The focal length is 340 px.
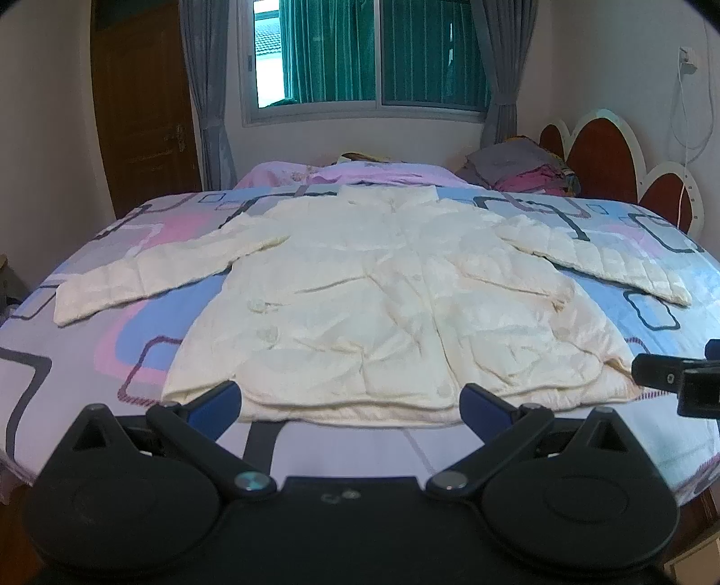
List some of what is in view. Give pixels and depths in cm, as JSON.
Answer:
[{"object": "bed", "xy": [90, 342], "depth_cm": 33.9}, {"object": "headboard", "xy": [599, 153], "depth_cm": 124.8}, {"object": "jacket", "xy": [396, 306], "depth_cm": 36.3}]

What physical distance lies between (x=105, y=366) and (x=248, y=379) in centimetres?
20.3

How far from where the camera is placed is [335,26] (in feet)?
5.01

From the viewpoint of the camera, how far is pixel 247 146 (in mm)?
1874

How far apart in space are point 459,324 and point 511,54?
83.08 inches

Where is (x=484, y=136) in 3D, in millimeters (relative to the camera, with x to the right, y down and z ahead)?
(835, -1074, 1845)

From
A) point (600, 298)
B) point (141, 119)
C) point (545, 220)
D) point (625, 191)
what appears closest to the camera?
point (600, 298)

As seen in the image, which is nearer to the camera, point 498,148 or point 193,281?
point 193,281

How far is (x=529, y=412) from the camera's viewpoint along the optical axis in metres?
0.09

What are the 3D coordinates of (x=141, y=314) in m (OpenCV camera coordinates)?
(-0.287, 0.014, 0.389)

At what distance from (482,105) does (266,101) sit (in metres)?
1.39

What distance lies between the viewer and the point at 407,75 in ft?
5.61

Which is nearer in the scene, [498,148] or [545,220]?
[545,220]

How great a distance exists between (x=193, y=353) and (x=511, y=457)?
301mm

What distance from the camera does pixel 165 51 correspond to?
4.532 ft

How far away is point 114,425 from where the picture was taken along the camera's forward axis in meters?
0.07

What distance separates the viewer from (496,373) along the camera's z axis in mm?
271

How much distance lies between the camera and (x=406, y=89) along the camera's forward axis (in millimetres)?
1765
